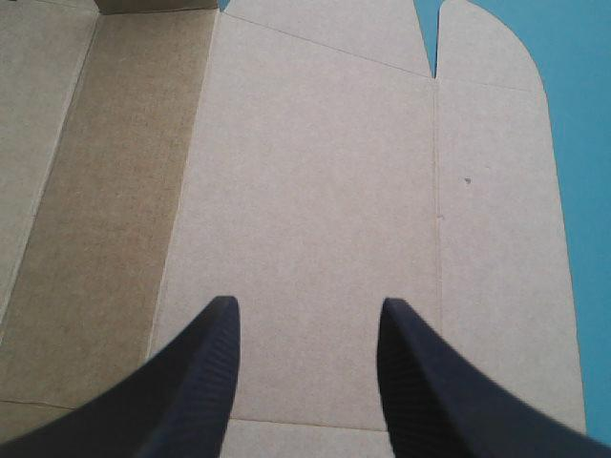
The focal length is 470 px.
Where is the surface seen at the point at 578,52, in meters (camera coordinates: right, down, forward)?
(0.252, -0.143, 0.439)

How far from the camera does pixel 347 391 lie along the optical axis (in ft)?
0.964

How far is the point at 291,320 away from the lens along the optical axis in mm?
301

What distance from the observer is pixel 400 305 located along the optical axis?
113mm

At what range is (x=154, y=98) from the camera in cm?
33.3

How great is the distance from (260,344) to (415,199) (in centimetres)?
15.4

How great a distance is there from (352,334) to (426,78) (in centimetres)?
21.9

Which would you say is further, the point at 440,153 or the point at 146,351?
the point at 440,153

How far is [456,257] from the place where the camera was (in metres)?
0.341

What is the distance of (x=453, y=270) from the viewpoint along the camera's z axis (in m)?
0.337

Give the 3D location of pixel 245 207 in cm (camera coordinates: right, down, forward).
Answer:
(-4.0, 0.0, 32.0)

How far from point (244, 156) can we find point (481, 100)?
0.207 metres

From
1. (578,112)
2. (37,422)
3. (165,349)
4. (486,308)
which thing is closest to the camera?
(165,349)

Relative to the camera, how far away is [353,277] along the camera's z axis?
1.047ft

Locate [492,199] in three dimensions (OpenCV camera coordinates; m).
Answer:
(0.144, -0.005, 0.364)

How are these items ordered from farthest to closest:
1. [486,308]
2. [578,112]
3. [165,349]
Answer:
[578,112] → [486,308] → [165,349]

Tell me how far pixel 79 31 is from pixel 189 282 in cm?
20.3

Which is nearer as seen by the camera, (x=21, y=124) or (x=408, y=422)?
(x=408, y=422)

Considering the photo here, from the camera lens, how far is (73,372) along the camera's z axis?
26.7cm

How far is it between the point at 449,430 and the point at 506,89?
0.391m

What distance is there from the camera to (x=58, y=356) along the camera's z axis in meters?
0.269

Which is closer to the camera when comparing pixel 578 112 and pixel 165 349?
pixel 165 349

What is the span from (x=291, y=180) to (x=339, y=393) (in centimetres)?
14.4
